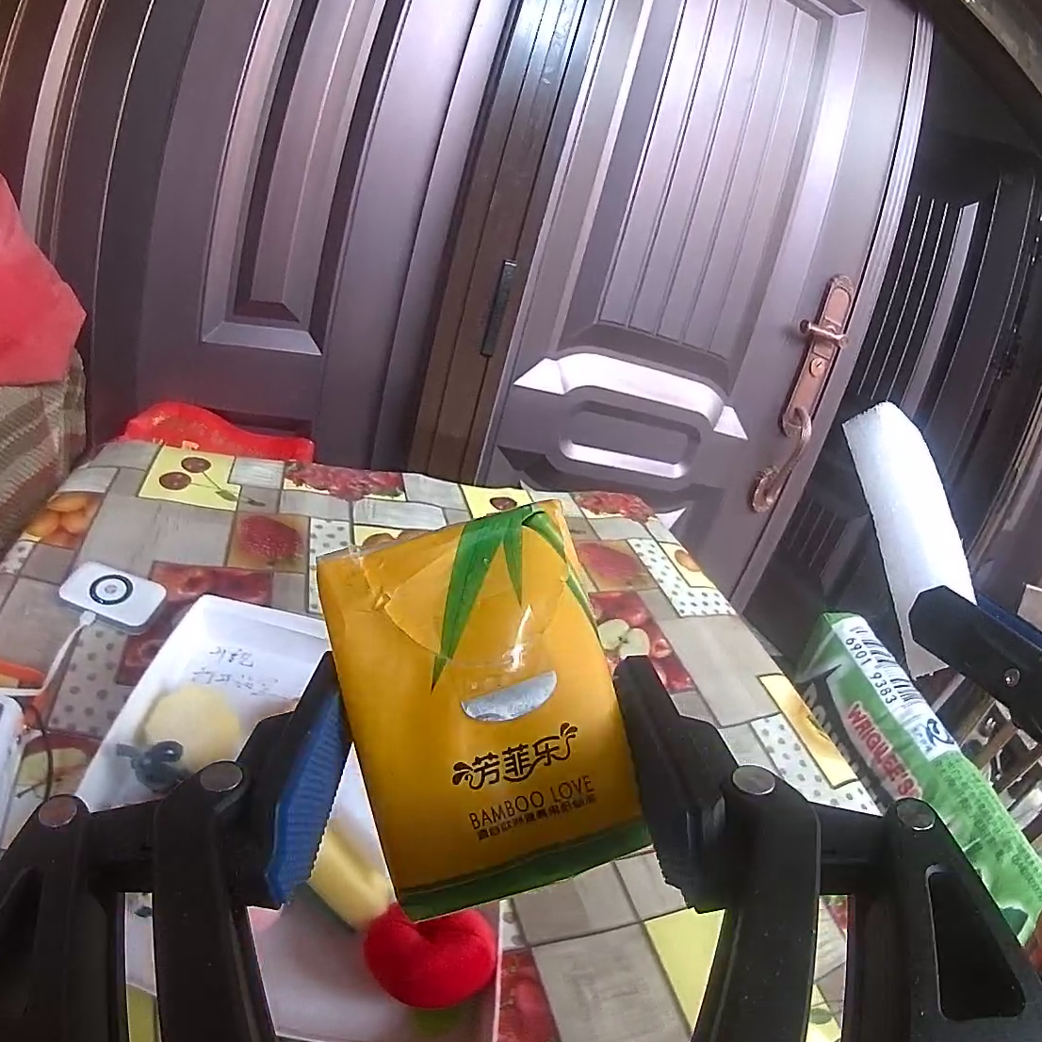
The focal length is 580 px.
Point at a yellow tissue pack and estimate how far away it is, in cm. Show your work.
Pixel: (473, 716)
Opposite edges: (354, 742), (611, 677)
Size in the image = √((611 − 354)² + (742 − 677)²) = 265 px
Real size ≈ 4.9 cm
Distance from the camera = focal length × real size ÷ size in the image = 580 × 4.9 ÷ 265 = 10.7 cm
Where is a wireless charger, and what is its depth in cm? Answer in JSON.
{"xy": [115, 598], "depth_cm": 43.0}
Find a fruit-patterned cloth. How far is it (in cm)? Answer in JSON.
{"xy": [209, 565], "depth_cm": 52.7}
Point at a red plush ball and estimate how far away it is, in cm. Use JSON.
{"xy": [435, 956], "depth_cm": 23.3}
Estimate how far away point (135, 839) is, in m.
0.065
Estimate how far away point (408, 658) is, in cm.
10.3
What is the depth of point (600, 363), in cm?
100.5
